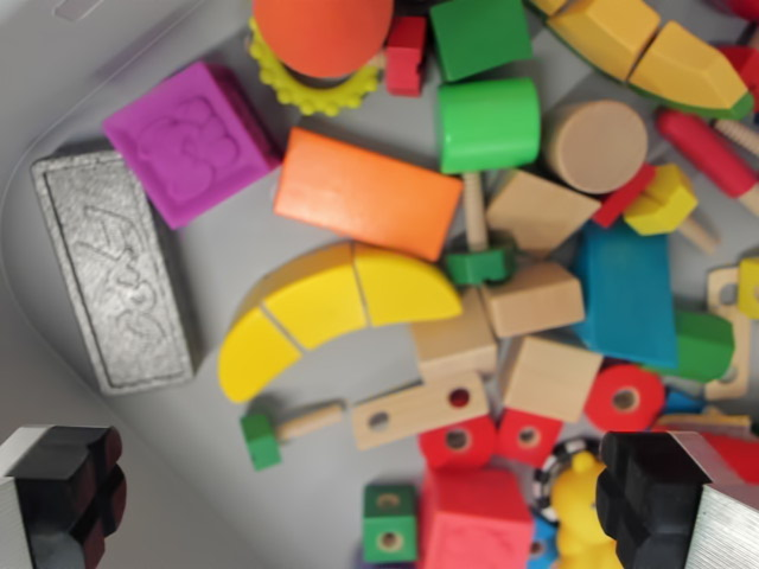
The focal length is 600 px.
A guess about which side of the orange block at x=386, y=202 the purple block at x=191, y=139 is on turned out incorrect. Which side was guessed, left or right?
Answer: right
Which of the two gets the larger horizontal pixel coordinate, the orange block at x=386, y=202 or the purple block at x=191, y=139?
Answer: the orange block
